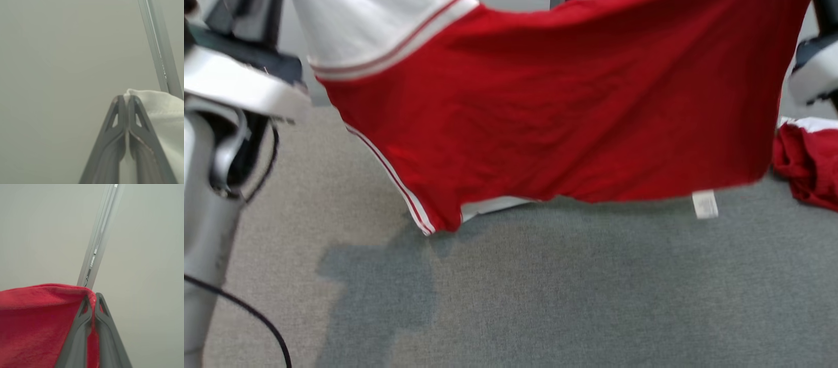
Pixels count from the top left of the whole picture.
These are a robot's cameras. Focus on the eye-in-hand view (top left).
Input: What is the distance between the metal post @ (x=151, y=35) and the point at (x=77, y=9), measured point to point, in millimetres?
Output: 242 mm.
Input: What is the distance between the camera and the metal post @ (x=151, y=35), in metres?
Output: 0.607 m.
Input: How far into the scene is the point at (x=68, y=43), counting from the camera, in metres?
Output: 0.566 m.
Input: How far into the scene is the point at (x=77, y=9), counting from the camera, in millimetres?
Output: 573 mm.
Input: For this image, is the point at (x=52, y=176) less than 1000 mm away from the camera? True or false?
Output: True.
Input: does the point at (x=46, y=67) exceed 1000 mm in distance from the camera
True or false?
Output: False.
